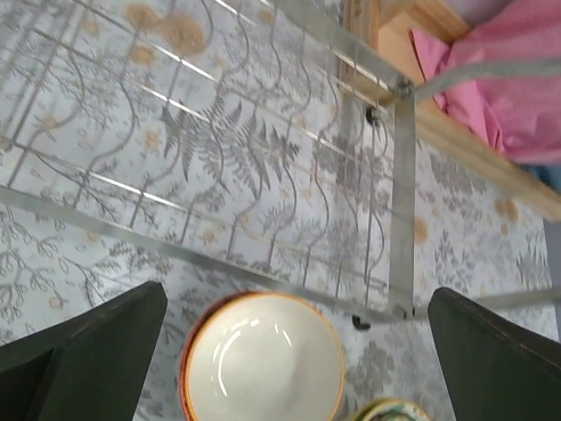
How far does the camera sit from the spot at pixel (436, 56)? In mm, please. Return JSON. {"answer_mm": 674}
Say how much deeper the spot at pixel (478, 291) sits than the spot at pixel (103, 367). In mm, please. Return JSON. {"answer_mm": 544}
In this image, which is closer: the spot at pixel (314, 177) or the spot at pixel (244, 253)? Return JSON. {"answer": "spot at pixel (244, 253)"}
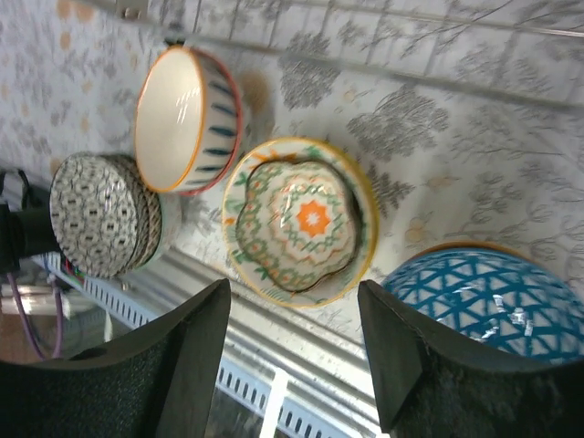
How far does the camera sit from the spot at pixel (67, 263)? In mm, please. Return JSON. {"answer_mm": 498}
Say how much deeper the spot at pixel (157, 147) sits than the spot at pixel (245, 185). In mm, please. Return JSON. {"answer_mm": 44}
